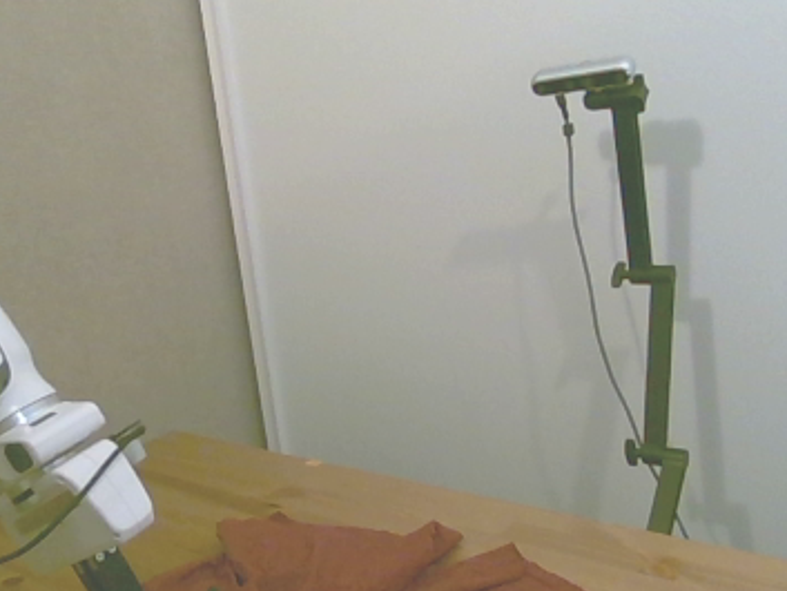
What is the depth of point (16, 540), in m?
0.762
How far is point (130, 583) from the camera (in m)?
0.702
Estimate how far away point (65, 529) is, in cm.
68.3
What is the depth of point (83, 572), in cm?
71.4
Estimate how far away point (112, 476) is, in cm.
63.8
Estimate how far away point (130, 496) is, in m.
0.639
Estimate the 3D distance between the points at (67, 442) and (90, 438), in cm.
2.1
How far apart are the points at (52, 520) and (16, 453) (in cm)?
7.7
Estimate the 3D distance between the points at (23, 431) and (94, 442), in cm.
5.6
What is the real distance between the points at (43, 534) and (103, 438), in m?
0.124
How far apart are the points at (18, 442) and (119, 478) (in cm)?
7.8
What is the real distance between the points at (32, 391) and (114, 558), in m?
0.149
